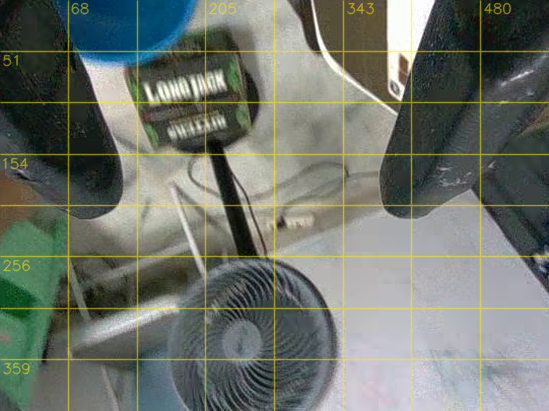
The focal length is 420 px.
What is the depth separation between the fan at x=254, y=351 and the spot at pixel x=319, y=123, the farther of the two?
Around 59.0 centimetres.

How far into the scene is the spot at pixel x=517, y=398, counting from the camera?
Around 108.2 centimetres.

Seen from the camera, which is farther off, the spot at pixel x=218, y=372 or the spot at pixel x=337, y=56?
The spot at pixel x=218, y=372.

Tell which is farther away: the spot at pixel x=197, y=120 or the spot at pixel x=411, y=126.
The spot at pixel x=197, y=120.

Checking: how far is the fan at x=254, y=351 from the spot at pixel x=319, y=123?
Around 75.6 centimetres.

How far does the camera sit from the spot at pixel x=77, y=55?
Around 8.3 centimetres.

